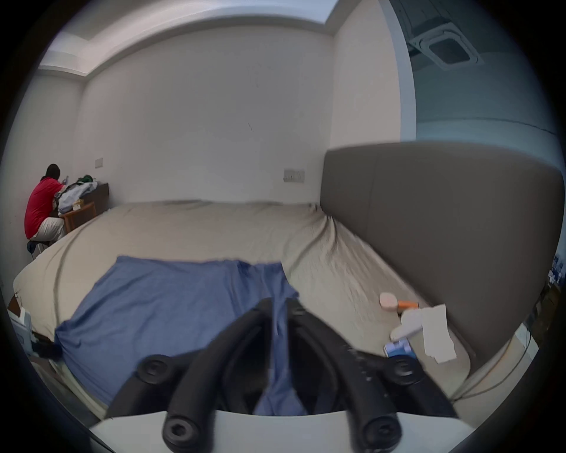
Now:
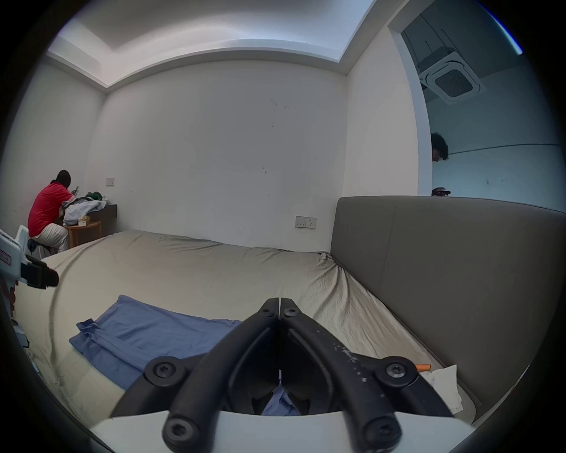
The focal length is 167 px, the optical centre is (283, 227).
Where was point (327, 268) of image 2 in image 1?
[316, 217]
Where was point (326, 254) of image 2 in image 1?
[316, 205]
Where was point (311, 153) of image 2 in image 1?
[296, 108]
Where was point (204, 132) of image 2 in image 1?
[188, 97]
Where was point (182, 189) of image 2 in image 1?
[170, 154]
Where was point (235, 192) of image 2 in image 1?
[223, 150]
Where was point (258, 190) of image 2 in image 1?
[245, 146]
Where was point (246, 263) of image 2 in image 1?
[237, 216]
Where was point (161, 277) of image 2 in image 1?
[156, 235]
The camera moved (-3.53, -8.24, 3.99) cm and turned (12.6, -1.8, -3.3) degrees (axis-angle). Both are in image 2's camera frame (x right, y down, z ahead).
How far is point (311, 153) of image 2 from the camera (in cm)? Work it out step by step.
Match in image 1: (296, 108)
Lens distortion: too large to triangulate
Depth by eye ≈ 131.3 cm
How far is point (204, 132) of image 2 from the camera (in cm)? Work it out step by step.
Match in image 1: (188, 97)
Lens distortion: too large to triangulate
Depth by eye ≈ 121.5 cm
